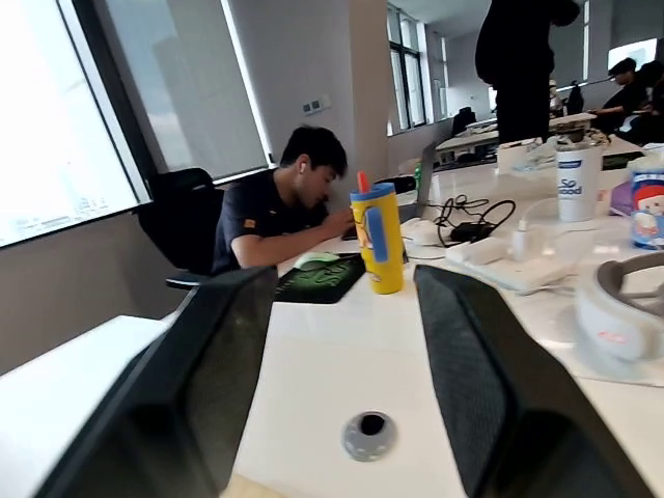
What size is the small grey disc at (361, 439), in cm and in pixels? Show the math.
True size ≈ 5.9 cm
Edge pixels: (344, 448), (394, 423)
Apparent size = √((394 - 344)² + (448 - 423)²) = 56 px
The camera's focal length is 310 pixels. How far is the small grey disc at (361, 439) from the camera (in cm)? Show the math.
Depth = focal length × true size / apparent size = 310 × 5.9 / 56 = 32.7 cm
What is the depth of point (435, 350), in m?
0.085
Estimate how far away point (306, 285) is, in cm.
75.1
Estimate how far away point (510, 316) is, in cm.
6.7
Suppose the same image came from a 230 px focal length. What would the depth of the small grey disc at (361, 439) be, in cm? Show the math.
Depth = focal length × true size / apparent size = 230 × 5.9 / 56 = 24.2 cm
